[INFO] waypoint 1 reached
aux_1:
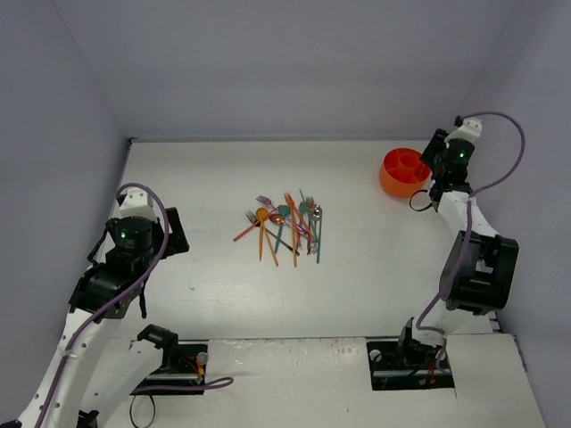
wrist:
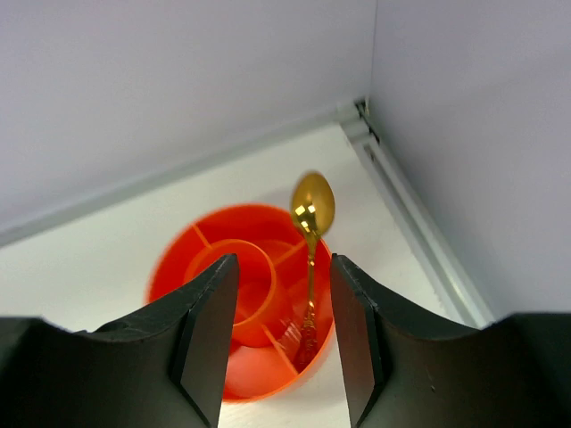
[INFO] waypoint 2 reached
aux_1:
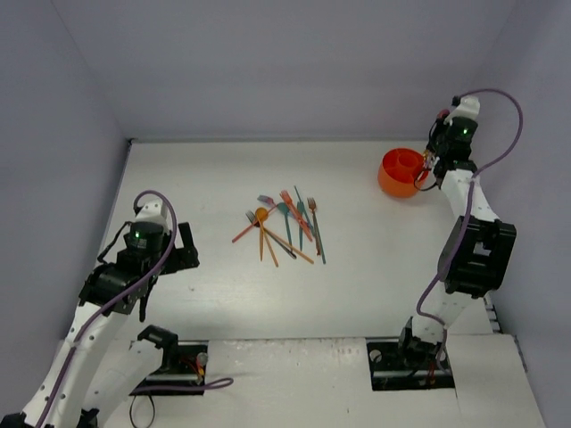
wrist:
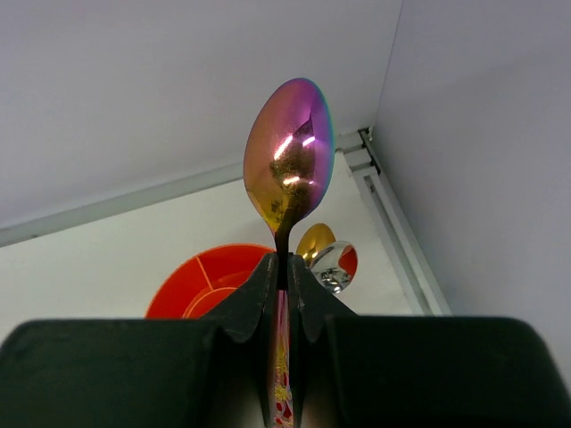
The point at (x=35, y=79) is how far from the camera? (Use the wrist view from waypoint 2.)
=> about 28.9 centimeters
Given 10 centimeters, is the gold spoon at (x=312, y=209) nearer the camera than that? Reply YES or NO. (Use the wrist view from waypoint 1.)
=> NO
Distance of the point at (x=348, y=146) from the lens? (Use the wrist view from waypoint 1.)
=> about 41.7 centimeters
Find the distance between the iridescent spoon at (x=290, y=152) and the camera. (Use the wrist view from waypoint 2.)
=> about 12.1 centimeters
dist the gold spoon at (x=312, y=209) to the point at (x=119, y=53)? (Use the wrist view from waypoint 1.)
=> about 23.0 centimeters
